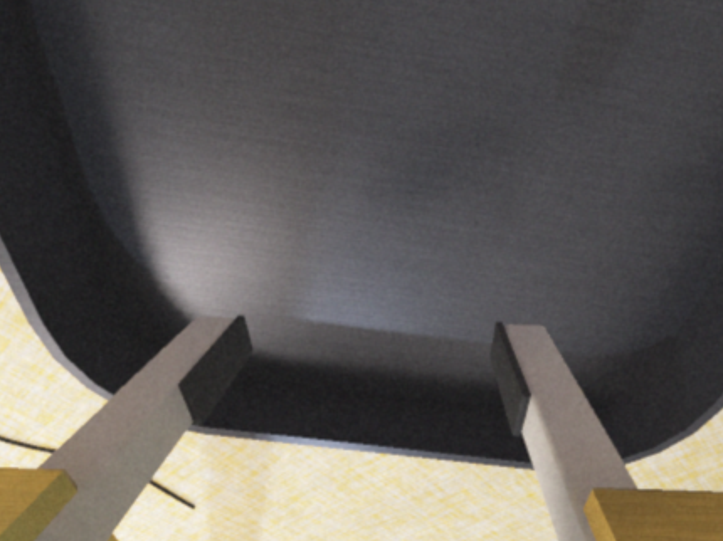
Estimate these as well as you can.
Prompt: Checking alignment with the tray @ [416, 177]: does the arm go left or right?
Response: Right.

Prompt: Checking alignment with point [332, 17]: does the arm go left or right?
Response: Left.

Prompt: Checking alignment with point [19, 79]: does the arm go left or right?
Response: Left.

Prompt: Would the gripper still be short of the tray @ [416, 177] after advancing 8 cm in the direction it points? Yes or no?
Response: No.

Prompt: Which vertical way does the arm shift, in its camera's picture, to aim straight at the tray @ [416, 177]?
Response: Up.

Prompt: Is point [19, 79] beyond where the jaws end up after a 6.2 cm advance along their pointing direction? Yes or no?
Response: No.

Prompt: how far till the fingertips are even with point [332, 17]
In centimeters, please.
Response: Approximately 5.1 cm.

